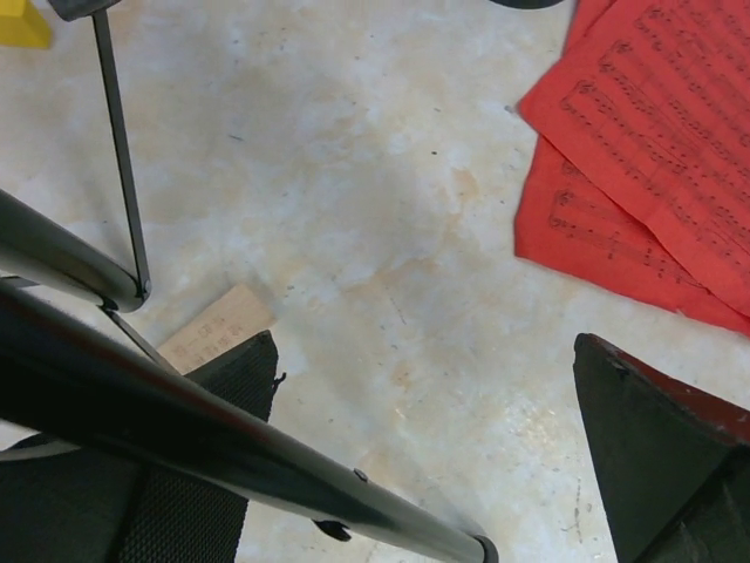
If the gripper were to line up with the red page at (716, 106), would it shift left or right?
right
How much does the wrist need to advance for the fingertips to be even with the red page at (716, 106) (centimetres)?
22.7 centimeters
